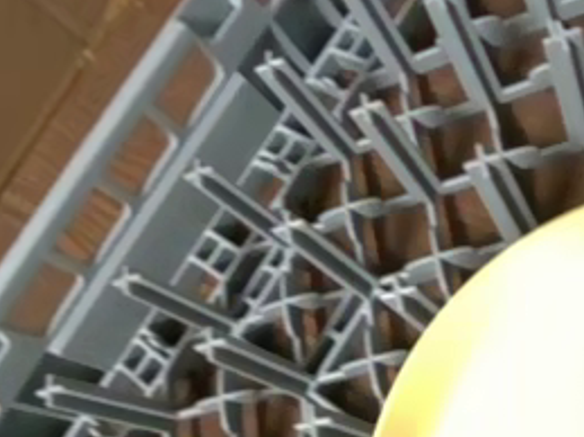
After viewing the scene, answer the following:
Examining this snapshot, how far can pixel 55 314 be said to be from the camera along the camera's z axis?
358mm

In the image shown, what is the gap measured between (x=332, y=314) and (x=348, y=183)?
0.214ft

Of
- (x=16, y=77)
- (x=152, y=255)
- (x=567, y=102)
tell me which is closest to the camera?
(x=567, y=102)

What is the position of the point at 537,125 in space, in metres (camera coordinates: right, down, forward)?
(0.115, -0.044, 0.337)

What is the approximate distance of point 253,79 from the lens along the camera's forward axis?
37.9 centimetres

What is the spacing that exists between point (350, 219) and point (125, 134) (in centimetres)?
11.1

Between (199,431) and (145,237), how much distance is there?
9.9cm

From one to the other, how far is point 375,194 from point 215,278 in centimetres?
9.7

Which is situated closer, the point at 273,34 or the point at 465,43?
the point at 465,43

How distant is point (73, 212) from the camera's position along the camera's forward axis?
1.114 feet

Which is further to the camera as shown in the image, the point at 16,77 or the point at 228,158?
the point at 16,77

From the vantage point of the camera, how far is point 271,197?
39.5cm

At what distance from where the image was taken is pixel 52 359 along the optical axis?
0.363m

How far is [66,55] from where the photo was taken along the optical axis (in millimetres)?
520

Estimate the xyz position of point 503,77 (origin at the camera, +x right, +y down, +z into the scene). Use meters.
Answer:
(0.104, -0.069, 0.355)

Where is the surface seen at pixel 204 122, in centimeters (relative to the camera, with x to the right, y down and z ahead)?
(-4.2, -4.7, 37.0)

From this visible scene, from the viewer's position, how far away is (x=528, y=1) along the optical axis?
34.3 cm

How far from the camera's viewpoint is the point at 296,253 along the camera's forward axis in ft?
1.195

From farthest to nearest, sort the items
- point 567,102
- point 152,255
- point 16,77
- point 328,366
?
point 16,77
point 152,255
point 328,366
point 567,102

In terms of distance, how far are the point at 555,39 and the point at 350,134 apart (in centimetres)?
13.8

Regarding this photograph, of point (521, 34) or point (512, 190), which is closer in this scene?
point (512, 190)

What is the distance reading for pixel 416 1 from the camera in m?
0.389

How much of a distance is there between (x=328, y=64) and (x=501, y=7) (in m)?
0.096
